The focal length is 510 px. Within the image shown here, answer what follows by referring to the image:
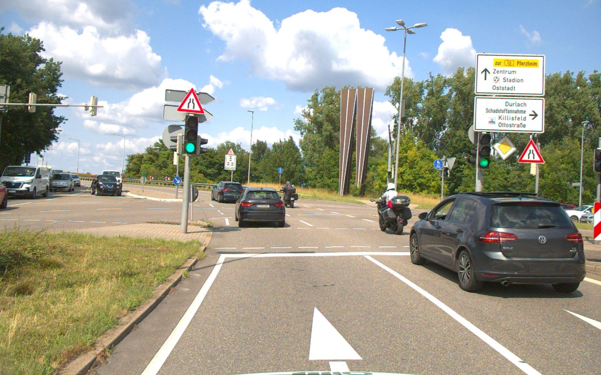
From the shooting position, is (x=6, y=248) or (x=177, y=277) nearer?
(x=6, y=248)

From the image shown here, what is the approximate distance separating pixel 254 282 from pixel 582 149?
8107 centimetres

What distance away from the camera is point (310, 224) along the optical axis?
793 inches

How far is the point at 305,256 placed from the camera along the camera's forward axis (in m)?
11.3

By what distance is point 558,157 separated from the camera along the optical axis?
2977 inches

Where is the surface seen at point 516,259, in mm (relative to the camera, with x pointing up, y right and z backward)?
(-970, 2848, -6811)

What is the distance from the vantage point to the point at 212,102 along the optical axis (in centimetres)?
1563

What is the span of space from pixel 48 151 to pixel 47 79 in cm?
1597

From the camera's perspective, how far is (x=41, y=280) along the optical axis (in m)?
6.83

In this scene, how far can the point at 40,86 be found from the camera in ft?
127

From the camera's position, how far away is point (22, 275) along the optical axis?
717cm

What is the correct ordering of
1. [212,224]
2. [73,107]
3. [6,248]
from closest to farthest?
[6,248], [212,224], [73,107]

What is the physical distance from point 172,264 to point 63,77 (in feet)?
150

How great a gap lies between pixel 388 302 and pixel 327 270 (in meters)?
2.62

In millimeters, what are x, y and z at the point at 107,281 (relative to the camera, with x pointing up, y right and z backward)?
(-1312, -2802, -7146)

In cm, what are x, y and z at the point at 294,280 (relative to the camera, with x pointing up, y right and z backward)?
(-153, -19, -846)

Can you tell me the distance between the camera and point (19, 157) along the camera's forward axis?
5768 cm

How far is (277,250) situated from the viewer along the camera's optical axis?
12323 millimetres

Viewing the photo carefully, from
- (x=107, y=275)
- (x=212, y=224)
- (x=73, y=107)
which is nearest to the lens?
(x=107, y=275)

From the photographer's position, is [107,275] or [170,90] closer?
[107,275]

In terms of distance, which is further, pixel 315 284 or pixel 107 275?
pixel 315 284

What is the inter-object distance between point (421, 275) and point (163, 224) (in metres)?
11.2

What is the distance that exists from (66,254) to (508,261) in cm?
717
